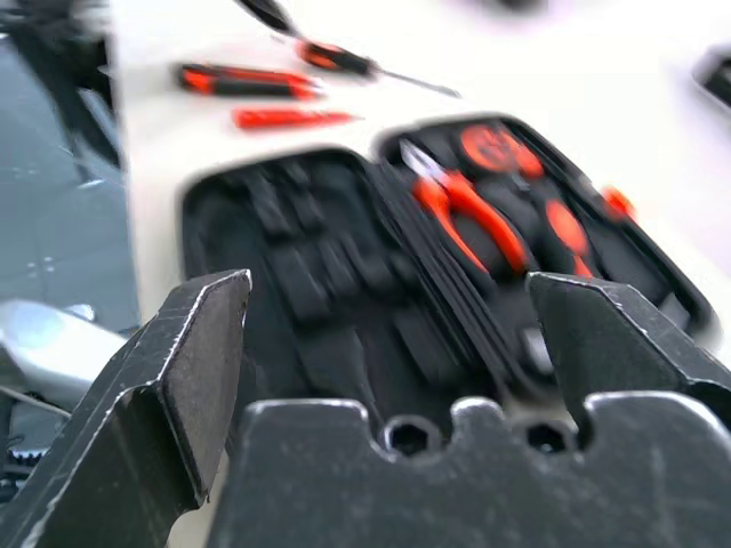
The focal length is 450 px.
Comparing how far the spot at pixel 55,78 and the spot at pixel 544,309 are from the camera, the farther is the spot at pixel 55,78.
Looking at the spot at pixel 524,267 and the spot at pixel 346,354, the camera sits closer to the spot at pixel 346,354.
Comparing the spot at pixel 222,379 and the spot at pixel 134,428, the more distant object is the spot at pixel 222,379.
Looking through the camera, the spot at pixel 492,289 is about 27.3 centimetres away.
